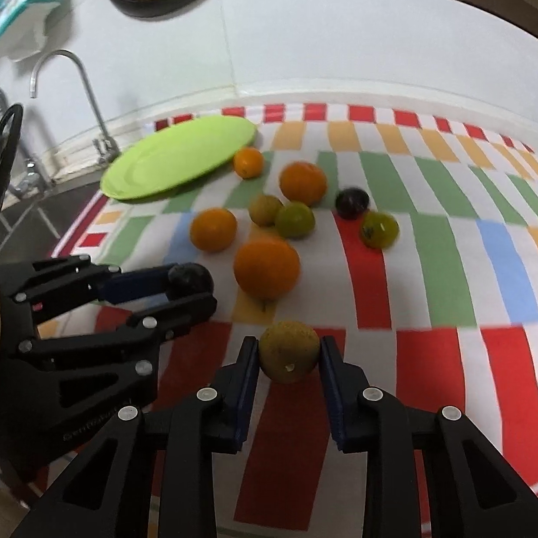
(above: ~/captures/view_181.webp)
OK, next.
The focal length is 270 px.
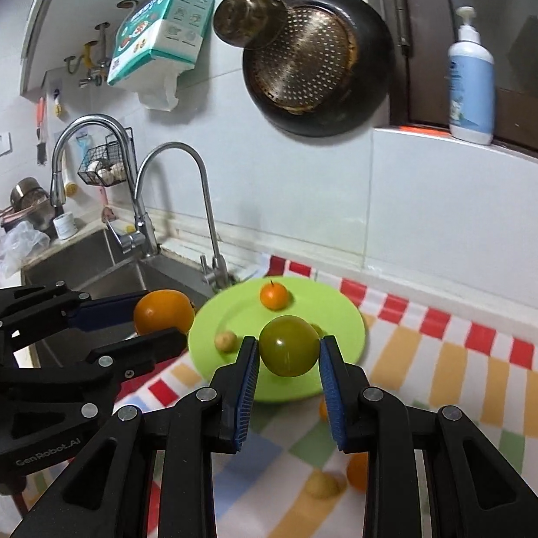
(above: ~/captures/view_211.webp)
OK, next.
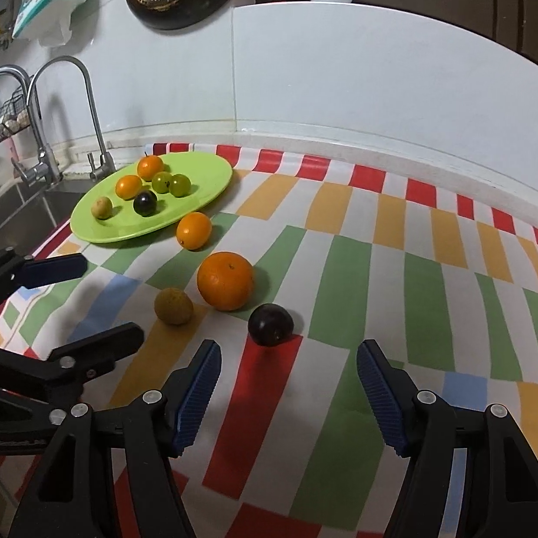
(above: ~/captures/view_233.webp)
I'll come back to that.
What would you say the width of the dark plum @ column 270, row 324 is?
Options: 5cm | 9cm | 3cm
3cm
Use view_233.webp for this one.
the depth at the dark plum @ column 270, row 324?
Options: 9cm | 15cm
15cm
